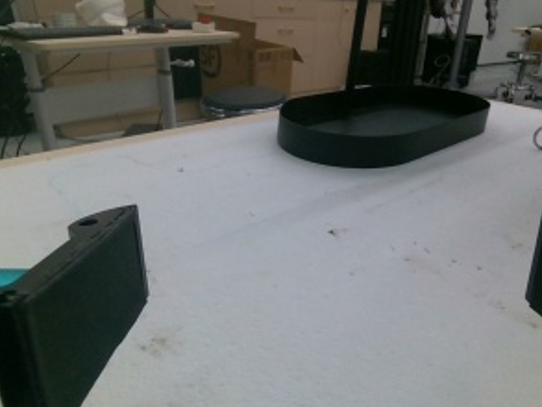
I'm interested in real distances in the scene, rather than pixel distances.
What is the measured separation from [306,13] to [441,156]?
262.9 centimetres

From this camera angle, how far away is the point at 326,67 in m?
2.969

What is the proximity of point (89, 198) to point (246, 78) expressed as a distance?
76.11 inches

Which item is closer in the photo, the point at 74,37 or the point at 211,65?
the point at 74,37

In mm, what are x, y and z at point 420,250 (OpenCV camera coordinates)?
(91, 29, 239)

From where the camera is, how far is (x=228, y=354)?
0.554 feet

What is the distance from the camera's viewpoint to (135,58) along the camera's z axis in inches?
80.38

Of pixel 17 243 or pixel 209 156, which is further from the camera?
pixel 209 156

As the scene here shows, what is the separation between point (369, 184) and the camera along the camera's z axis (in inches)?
12.83

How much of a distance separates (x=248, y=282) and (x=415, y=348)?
0.286ft

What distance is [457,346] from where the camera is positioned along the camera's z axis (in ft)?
0.560

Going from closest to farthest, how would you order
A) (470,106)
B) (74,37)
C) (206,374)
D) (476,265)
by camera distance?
1. (206,374)
2. (476,265)
3. (470,106)
4. (74,37)

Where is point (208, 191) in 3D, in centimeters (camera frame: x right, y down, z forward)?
(-4.8, -0.9, 31.1)

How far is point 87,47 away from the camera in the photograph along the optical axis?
4.159ft

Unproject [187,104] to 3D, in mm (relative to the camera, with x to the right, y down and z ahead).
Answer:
(-480, -576, 2355)

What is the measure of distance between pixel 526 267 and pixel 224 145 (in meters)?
0.283

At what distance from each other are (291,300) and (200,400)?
2.58 inches

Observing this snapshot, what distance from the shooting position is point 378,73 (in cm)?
256.2

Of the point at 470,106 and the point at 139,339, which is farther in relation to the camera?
the point at 470,106

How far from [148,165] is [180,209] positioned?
94 mm

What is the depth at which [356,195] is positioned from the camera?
0.307 meters

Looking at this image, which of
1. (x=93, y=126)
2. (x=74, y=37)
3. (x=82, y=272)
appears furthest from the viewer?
(x=93, y=126)

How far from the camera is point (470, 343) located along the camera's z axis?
17.3cm
